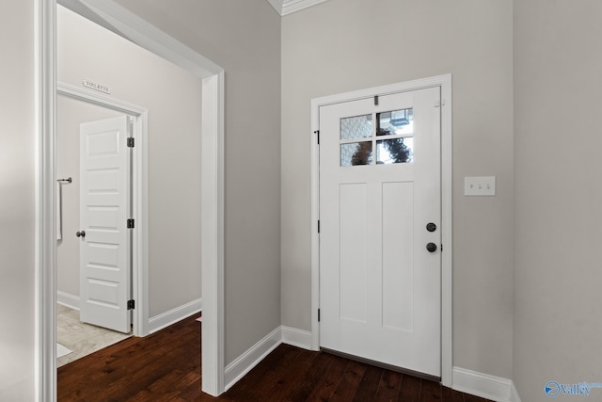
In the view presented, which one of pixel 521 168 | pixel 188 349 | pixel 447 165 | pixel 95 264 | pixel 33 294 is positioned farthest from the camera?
pixel 95 264

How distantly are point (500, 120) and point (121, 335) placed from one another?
3623 mm

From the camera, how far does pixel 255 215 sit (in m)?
2.25

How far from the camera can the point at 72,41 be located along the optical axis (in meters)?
2.50

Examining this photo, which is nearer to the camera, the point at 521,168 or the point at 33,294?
the point at 33,294

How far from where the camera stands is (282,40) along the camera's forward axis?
257cm

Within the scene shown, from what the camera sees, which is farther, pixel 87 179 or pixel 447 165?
pixel 87 179

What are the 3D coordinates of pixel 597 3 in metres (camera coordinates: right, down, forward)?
(0.92, -0.61, 0.86)

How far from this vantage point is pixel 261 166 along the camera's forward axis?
7.63ft

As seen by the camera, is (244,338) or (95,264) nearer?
(244,338)

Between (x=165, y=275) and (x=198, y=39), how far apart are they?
90.2 inches

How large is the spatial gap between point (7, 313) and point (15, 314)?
2 cm

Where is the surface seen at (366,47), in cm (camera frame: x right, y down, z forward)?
(52, -122, 221)

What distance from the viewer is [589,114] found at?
0.91 meters

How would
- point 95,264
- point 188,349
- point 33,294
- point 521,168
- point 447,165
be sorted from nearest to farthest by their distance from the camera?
point 33,294 < point 521,168 < point 447,165 < point 188,349 < point 95,264

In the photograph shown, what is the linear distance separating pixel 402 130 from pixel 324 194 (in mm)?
784

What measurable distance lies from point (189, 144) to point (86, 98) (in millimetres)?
1032

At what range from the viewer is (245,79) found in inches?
84.0

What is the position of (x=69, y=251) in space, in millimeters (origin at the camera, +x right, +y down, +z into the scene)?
(-2819, 617, 3383)

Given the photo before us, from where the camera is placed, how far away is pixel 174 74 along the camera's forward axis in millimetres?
3004

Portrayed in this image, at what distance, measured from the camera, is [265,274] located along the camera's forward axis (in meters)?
2.37

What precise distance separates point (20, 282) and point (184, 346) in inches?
68.9

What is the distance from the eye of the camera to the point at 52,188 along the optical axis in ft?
3.60
